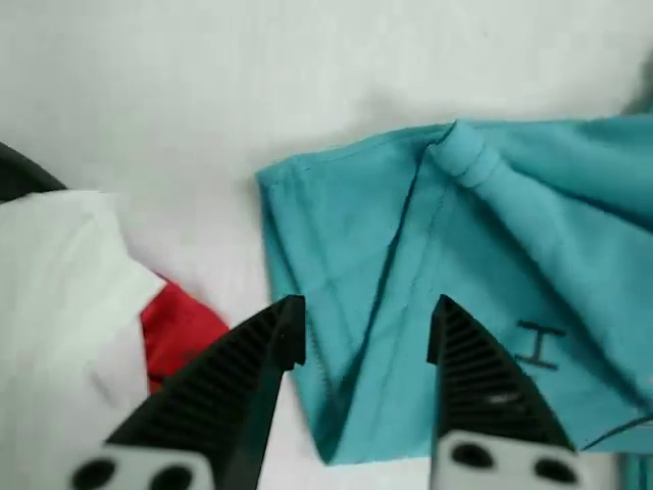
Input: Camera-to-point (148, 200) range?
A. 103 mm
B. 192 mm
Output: B
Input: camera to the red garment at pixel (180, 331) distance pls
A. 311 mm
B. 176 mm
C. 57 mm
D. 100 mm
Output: B
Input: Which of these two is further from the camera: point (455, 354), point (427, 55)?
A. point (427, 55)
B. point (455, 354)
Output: A
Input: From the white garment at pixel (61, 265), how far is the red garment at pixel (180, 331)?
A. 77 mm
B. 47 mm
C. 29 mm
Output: B
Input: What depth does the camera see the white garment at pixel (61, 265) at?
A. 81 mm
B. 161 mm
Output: B
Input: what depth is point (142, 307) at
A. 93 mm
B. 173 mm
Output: B
